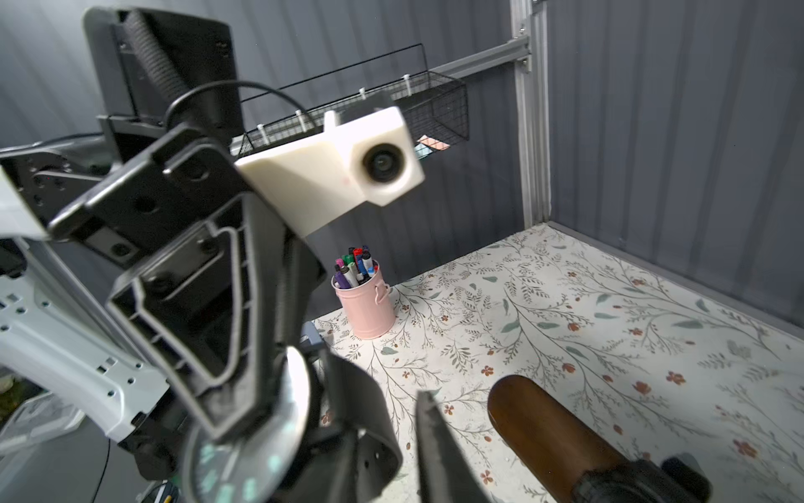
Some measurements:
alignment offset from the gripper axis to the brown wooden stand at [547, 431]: 4.2 inches to the right and 4.1 inches down
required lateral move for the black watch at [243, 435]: Left
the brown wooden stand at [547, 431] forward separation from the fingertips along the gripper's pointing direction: 2.3 inches
